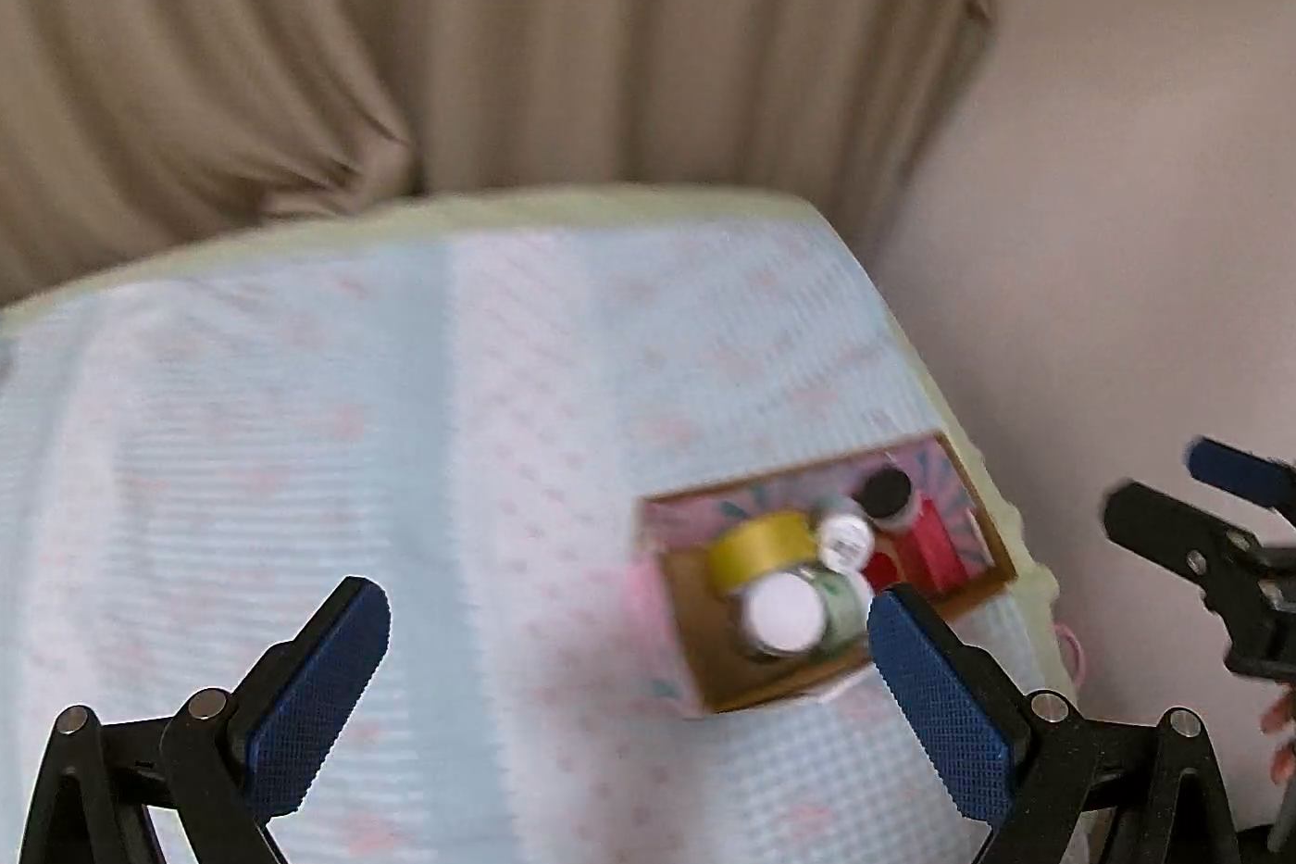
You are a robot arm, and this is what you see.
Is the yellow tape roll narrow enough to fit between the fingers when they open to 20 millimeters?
no
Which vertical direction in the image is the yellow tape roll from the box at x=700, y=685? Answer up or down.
up
